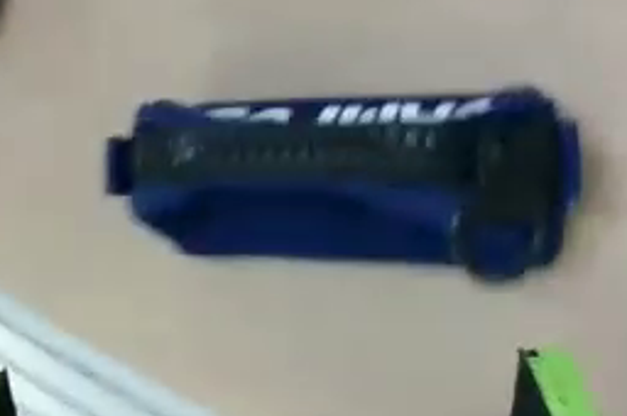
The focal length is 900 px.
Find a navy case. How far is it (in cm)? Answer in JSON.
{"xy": [346, 179], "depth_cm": 35.7}
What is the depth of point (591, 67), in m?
0.389
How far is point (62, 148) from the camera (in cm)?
54.6
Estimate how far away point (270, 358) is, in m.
0.458
